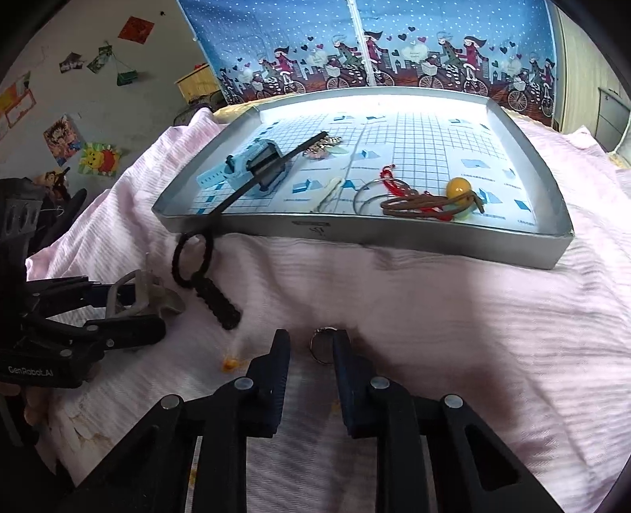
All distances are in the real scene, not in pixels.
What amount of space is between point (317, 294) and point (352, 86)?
3.184 ft

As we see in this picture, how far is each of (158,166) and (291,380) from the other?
34.7 centimetres

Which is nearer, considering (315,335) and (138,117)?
(315,335)

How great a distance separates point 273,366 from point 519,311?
4.87 inches

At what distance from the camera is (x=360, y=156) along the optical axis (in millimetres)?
212

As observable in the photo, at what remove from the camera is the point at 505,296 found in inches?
3.91

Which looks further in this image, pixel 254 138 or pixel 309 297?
pixel 254 138

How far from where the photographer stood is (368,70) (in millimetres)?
704

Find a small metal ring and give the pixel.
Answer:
(321, 350)

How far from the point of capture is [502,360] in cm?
7.9

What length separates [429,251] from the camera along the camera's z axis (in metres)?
0.127

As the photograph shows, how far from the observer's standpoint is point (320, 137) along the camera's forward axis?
227mm

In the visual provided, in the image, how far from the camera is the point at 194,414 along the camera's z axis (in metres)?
0.058

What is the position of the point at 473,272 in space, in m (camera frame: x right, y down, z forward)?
(0.085, 0.007, 0.111)

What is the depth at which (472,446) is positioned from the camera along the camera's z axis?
4.4cm

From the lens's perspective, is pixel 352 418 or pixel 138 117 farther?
pixel 138 117

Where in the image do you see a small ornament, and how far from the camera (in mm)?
(323, 147), 226 mm

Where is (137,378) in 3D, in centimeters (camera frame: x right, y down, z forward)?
(-9.8, 6.5, 9.5)

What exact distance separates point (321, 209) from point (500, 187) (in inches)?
5.87
